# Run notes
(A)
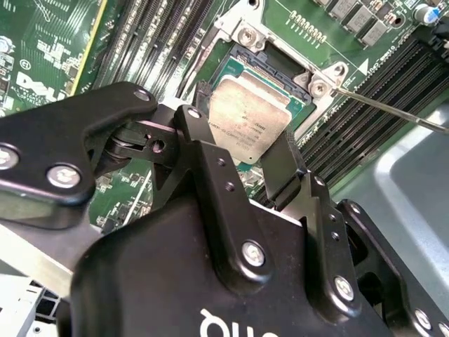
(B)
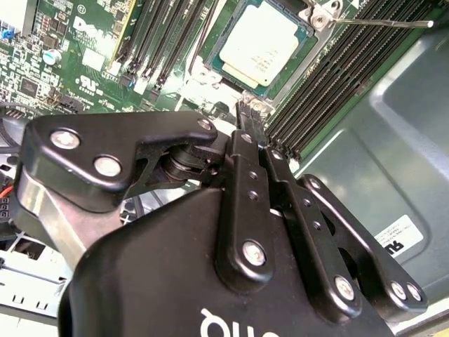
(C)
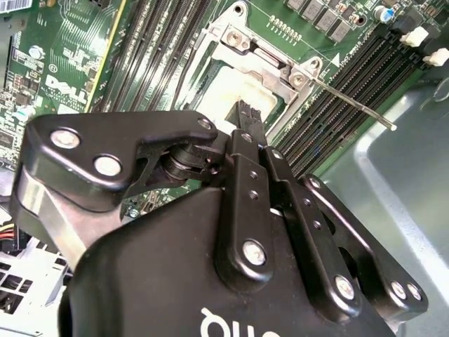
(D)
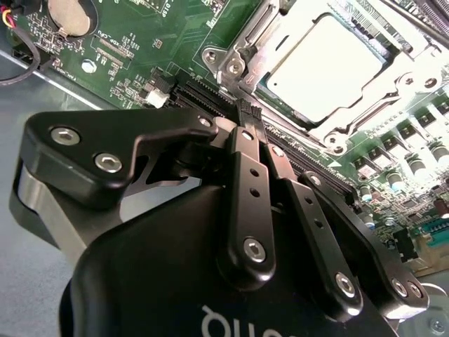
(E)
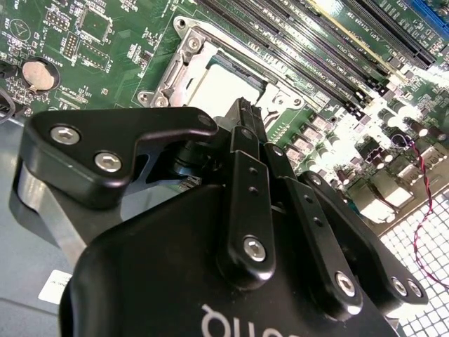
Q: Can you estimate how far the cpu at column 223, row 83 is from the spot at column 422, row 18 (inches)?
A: The distance is about 5.2 inches.
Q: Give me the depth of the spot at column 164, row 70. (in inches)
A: Roughly 7.5 inches from the viewpoint.
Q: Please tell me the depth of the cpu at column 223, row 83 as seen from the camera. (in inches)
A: Maybe 7.4 inches.
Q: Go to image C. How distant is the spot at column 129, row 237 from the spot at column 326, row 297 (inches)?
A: About 2.0 inches apart.
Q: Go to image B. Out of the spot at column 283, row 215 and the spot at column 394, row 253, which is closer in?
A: Pretty sure it's the spot at column 283, row 215.
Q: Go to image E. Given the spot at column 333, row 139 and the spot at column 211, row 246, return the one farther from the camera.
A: The spot at column 333, row 139, by depth.
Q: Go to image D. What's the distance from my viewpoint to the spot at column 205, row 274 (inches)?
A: The spot at column 205, row 274 sits about 2.6 inches away.
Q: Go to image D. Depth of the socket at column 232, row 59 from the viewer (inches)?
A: Somewhere near 5.4 inches.
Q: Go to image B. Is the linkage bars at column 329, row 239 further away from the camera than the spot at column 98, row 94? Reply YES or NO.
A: NO
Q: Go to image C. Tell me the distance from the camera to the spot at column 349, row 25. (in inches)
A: I'd estimate 6.0 inches.
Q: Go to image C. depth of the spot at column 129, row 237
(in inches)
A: 2.5 inches or so.
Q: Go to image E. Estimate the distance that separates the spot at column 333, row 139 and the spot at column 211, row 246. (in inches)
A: Somewhere around 6.8 inches.
